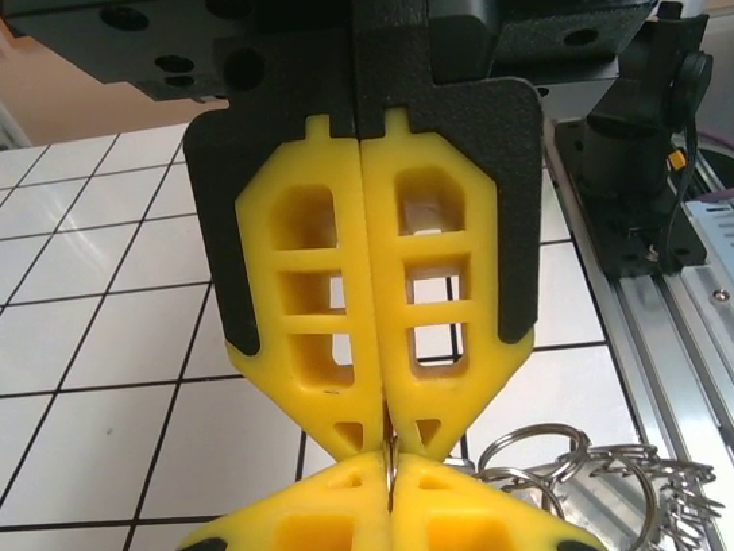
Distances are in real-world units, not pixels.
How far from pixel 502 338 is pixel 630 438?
0.852 feet

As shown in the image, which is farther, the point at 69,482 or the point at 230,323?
the point at 69,482

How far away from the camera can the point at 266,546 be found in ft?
0.212

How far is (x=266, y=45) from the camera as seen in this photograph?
7.9cm

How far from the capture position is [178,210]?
544 millimetres

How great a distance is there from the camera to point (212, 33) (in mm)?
86

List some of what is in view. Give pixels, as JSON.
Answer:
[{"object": "keyring", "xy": [390, 457]}]

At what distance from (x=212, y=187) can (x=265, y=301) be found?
0.019 meters

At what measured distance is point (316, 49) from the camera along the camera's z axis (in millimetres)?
78

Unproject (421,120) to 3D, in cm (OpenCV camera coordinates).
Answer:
(0.8, -2.2, 7.6)

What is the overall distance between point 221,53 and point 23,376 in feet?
1.437

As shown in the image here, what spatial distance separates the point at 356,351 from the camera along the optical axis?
0.284 ft

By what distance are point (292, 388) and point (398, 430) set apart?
0.064 ft

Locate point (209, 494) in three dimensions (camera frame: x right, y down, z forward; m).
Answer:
(-0.095, 0.133, 0.322)

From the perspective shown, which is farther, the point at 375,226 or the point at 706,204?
the point at 706,204

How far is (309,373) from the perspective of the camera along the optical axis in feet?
0.301

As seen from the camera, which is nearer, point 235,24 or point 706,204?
point 235,24

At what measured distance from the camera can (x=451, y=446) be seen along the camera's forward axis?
0.298 feet
